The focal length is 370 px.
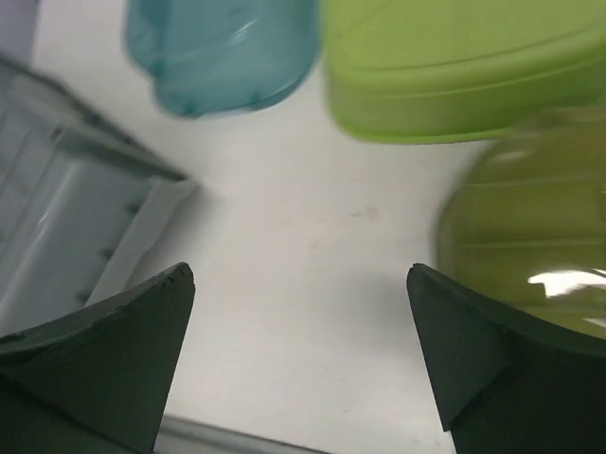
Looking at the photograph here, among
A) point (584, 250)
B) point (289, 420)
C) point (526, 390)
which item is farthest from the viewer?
point (289, 420)

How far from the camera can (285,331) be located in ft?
1.269

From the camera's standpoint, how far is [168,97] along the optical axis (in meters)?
0.430

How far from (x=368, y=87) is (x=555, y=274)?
20.7 centimetres

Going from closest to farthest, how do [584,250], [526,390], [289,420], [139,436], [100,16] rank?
[526,390] → [139,436] → [584,250] → [289,420] → [100,16]

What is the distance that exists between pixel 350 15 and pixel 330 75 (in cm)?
5.5

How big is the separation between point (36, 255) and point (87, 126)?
136 millimetres

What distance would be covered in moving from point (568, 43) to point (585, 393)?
0.942 ft

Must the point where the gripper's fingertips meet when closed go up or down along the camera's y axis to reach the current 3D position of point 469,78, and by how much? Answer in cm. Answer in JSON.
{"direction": "up", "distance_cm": 13.4}

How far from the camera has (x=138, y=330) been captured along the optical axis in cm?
10.2

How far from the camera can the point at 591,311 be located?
0.168 meters

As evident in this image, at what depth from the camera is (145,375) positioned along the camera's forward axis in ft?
0.346

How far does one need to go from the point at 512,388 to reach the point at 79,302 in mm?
400

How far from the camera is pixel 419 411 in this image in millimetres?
325

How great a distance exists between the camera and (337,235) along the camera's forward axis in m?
0.380

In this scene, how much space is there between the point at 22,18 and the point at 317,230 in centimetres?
72.9

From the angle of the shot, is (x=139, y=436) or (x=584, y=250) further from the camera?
(x=584, y=250)

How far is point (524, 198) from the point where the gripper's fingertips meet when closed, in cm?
12.4

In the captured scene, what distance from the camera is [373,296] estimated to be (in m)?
0.357

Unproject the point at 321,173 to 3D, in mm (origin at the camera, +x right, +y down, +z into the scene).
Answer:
(18, -60, 397)

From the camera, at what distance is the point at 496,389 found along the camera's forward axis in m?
0.083

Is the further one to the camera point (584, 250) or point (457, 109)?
point (457, 109)

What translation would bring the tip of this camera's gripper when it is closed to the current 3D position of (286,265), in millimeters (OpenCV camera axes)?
(-18, 21, 248)

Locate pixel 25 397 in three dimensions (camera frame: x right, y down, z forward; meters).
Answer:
(-0.047, 0.028, 0.061)

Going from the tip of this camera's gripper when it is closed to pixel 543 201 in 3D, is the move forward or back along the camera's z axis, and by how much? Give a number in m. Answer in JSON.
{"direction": "forward", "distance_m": 0.033}

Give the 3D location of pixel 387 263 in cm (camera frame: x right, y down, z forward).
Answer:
(8.0, 3.3, 35.6)

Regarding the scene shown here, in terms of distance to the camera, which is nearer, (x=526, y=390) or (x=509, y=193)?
(x=526, y=390)
